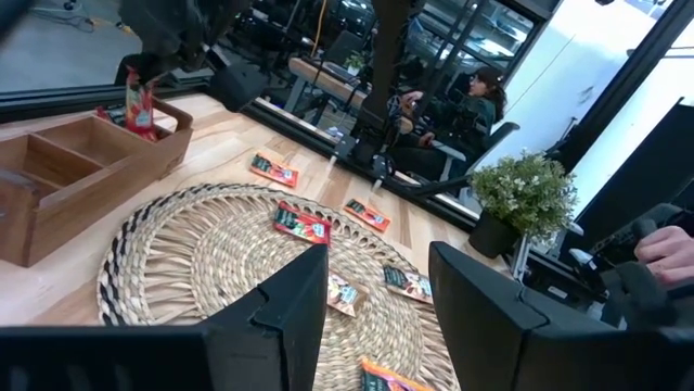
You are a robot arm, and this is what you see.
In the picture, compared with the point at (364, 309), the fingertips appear higher.
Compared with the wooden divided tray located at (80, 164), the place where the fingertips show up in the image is lower.
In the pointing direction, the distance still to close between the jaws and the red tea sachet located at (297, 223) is 314 millimetres.
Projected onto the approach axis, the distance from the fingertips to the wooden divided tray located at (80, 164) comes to 196 millimetres.
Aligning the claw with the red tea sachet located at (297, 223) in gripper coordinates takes 77 millimetres left and 126 millimetres down.
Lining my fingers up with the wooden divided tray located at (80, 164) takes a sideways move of 244 millimetres left.
